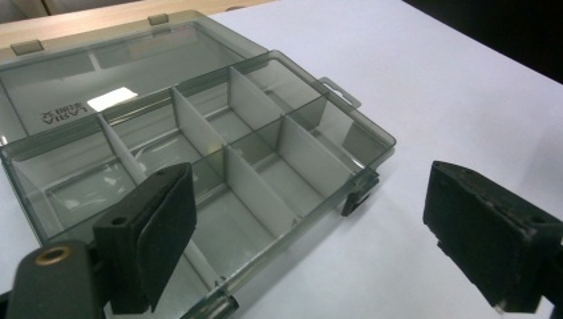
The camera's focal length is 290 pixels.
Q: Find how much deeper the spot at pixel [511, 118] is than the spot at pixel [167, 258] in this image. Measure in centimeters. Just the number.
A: 24.3
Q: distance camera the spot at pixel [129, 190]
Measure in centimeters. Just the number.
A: 18.9
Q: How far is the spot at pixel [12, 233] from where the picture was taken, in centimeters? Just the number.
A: 16.2
